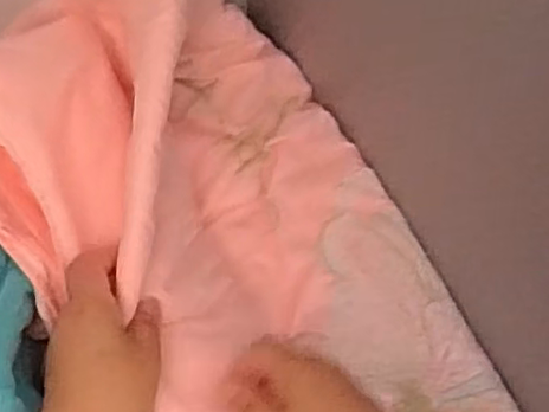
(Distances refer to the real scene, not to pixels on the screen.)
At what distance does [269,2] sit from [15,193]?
0.995 feet

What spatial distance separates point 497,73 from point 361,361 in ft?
0.756

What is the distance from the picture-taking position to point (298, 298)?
0.597 m

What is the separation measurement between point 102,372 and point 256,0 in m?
0.392

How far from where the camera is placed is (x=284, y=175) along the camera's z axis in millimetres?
625

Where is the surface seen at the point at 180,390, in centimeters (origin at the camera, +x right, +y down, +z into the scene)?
(-5.9, 11.6, 47.5)

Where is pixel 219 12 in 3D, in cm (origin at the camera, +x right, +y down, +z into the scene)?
(-4.5, -14.9, 64.1)

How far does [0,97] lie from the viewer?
0.466m

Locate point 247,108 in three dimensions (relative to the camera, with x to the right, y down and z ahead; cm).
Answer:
(-2.3, -7.6, 64.4)

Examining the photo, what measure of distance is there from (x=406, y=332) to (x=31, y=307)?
27.1cm

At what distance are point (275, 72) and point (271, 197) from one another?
10.1 centimetres

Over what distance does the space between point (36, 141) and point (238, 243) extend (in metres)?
0.191

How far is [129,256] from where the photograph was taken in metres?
0.471

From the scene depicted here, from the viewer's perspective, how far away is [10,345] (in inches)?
17.64

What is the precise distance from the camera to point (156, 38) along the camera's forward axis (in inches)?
19.26

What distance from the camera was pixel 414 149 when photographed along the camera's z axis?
639mm

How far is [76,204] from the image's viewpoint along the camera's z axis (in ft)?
1.632

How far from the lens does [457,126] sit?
24.24 inches
